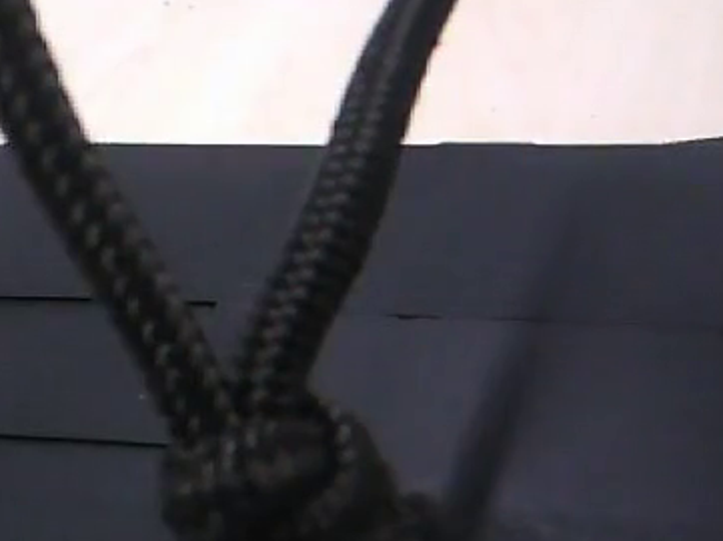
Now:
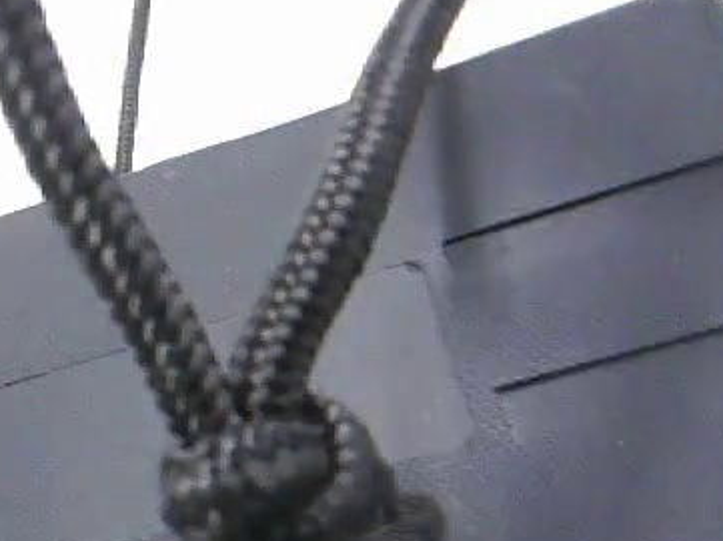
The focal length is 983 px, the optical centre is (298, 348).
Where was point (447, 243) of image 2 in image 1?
out of view
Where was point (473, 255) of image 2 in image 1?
out of view
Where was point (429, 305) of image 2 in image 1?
out of view
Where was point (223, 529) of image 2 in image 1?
on the gripper
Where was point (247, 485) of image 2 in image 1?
moved
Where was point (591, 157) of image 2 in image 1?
out of view
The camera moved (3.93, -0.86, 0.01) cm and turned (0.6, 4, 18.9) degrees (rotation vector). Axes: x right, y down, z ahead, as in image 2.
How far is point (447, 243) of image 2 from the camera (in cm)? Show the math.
Same point in image 1: out of view, so can't triangulate
Estimated depth ~ 19.8 cm
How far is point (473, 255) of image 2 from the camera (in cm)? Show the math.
Same point in image 1: out of view, so can't triangulate
Estimated depth ~ 19.3 cm
